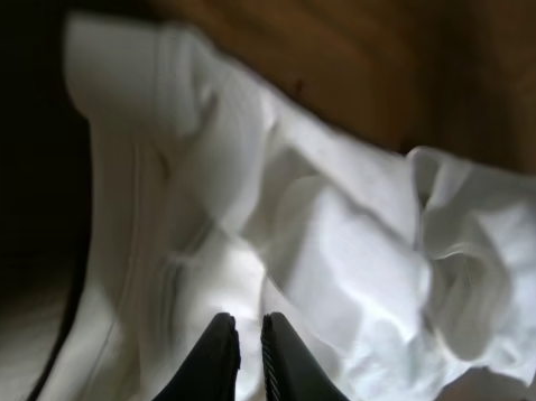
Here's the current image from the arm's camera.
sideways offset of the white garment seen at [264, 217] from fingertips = Right 0.2 in
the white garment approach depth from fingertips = 2.3 in
